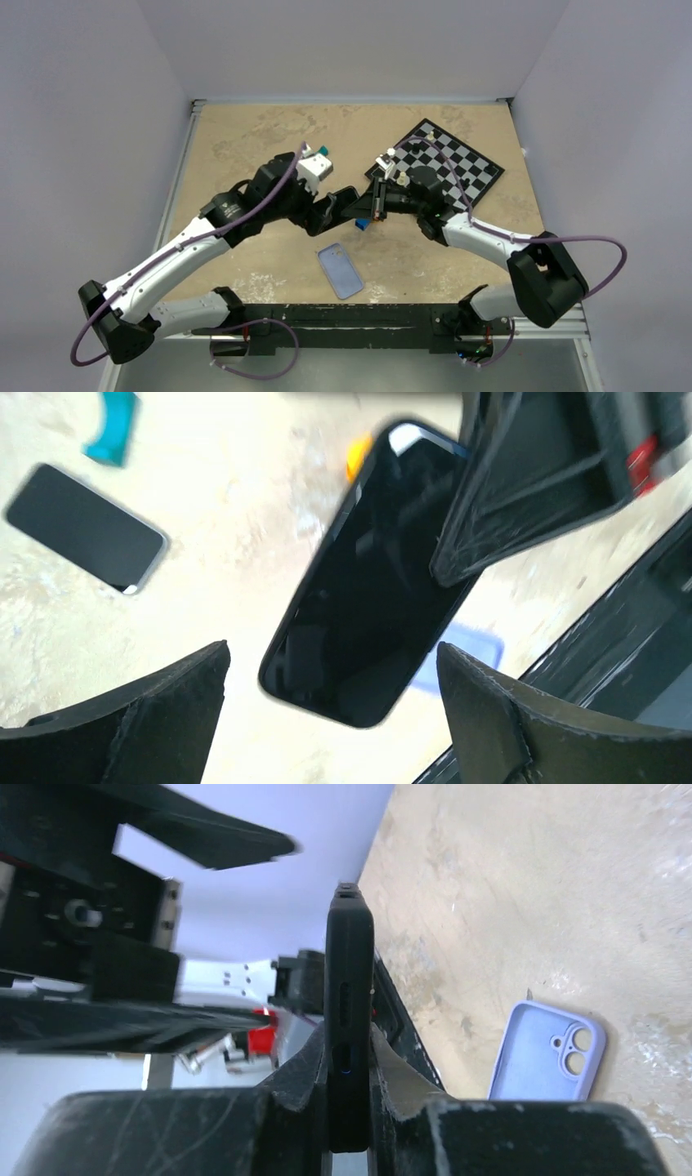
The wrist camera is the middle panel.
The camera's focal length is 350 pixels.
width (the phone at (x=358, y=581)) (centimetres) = 7.1
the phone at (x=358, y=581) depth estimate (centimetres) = 15.9
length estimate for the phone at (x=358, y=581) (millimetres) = 143
